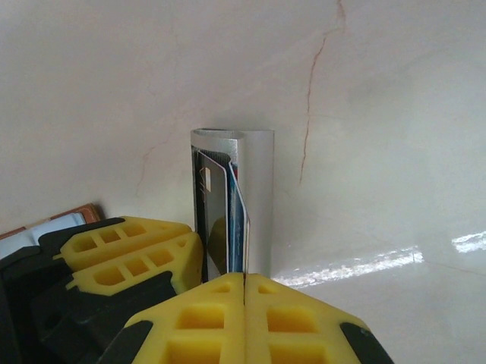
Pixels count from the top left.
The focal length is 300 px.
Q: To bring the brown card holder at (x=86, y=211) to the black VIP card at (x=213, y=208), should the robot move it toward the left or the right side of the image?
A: Right
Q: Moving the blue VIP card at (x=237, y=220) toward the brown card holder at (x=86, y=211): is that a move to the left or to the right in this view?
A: Left
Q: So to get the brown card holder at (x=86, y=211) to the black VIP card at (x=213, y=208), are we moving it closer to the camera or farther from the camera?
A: Closer
